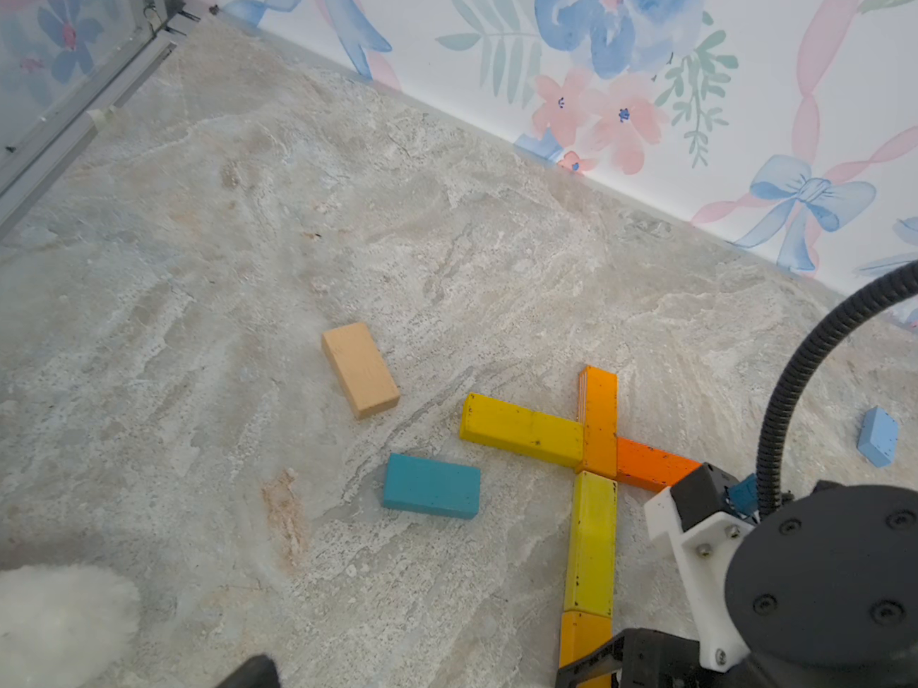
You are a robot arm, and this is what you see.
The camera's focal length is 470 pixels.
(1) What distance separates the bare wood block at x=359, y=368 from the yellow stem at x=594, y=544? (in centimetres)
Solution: 18.9 cm
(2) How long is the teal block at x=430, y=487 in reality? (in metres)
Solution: 0.058 m
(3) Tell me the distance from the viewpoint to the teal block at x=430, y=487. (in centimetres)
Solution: 29.2 cm
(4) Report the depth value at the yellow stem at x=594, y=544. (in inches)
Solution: 12.4 in
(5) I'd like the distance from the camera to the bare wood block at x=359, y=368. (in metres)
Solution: 0.310 m
